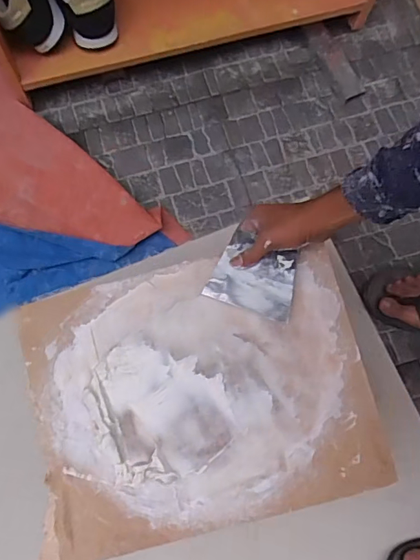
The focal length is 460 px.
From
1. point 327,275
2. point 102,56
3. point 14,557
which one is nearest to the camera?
point 327,275

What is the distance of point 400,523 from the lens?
75.0 centimetres

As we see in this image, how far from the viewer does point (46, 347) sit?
0.572 m

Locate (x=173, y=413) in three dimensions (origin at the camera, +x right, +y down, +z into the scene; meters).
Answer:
(-0.046, 0.166, 0.566)

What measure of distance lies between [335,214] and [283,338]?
0.163 meters

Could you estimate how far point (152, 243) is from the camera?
2.722ft

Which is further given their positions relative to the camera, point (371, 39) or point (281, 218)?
point (371, 39)

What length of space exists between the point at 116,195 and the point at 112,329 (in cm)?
32.0

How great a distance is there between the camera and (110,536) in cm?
54.3

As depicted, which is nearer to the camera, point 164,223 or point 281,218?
point 281,218

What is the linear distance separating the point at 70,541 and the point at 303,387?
0.337m

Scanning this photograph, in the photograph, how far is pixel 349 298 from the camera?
84.3cm

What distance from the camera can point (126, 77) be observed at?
909 millimetres

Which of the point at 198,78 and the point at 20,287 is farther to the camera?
the point at 198,78

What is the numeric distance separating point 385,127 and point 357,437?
0.639m

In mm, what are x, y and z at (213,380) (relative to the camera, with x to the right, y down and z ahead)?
(4, 126, 572)

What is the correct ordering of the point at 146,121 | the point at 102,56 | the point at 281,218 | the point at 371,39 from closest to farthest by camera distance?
1. the point at 281,218
2. the point at 102,56
3. the point at 146,121
4. the point at 371,39

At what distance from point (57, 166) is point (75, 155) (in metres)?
0.038

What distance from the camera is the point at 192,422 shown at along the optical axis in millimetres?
566

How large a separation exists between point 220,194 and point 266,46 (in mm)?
341

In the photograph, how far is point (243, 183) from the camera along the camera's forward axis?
2.902 feet

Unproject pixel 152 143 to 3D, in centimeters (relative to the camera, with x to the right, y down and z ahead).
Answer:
(-11.3, -26.5, 88.9)

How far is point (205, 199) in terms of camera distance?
0.867 metres
